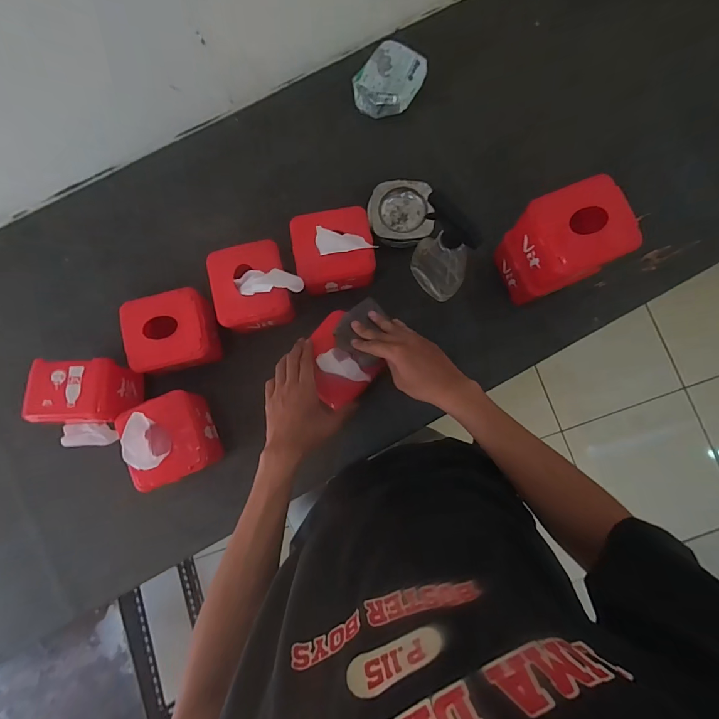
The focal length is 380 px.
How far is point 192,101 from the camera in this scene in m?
0.703

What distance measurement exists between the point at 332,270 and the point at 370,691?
503 mm

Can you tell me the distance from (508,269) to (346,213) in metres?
0.287

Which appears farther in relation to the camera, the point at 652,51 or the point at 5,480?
the point at 652,51

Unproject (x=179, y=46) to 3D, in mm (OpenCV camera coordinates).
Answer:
(-305, -530, 643)

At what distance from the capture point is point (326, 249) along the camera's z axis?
21.94 inches

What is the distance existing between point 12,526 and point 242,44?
3.009 feet

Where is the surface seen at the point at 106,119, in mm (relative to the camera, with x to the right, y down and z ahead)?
(-451, -427, 677)

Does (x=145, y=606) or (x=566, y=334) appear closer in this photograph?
(x=566, y=334)

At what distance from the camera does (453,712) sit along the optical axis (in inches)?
7.51

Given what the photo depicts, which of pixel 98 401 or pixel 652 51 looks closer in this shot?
pixel 98 401

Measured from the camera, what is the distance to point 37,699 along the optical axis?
942 millimetres

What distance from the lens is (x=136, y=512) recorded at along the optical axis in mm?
726

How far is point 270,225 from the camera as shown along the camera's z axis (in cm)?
70.6

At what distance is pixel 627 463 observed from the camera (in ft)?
4.976

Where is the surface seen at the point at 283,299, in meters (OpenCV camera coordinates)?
(-0.119, -0.094, 0.600)

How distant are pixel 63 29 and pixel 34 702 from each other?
1.448 metres

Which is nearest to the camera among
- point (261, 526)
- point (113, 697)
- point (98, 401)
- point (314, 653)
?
point (314, 653)

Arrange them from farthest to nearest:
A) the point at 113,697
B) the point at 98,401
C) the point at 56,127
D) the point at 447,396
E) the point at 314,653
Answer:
the point at 113,697
the point at 56,127
the point at 98,401
the point at 447,396
the point at 314,653

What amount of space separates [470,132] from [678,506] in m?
1.509

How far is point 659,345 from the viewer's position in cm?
140.7

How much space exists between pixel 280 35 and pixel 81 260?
0.551m

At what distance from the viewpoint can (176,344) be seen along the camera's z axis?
584mm
